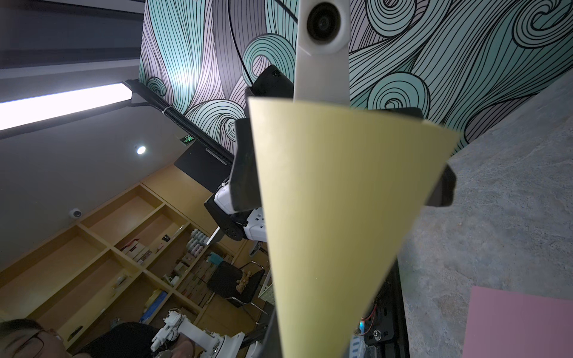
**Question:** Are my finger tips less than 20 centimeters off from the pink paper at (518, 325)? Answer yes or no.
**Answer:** No.

